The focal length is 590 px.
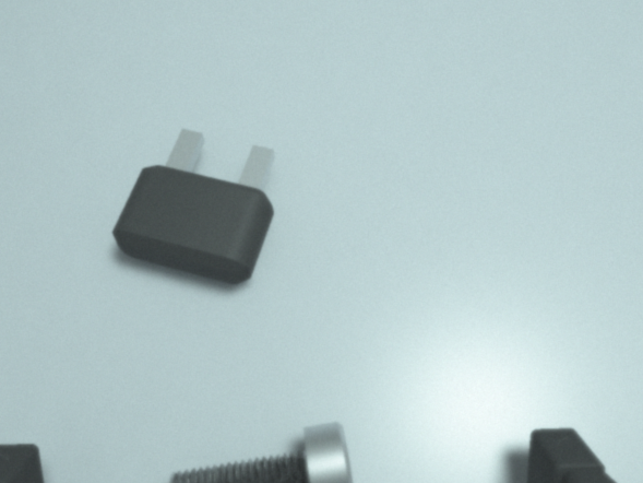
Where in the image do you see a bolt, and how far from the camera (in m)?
(273, 476), 0.127 m

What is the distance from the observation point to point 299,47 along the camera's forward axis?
0.642ft

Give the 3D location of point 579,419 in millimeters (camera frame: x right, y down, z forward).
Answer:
(63, 44, 143)

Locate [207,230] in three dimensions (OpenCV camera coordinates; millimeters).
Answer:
(-29, -3, 151)

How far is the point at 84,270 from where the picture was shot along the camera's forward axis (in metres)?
0.164

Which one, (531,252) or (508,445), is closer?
(508,445)

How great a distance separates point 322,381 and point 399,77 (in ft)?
0.330

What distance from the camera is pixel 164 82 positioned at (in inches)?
7.52

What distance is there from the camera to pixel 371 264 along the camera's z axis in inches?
6.37

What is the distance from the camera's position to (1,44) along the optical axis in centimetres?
20.0

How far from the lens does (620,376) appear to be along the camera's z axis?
0.147 meters

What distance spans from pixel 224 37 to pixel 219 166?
5.1 centimetres

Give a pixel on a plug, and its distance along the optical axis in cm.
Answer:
[198, 214], 15.3 cm

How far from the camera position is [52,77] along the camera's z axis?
19.3 cm

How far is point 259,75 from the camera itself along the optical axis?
0.191 meters

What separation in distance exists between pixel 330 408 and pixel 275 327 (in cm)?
2.5

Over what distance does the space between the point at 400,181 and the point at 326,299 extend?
4.2cm
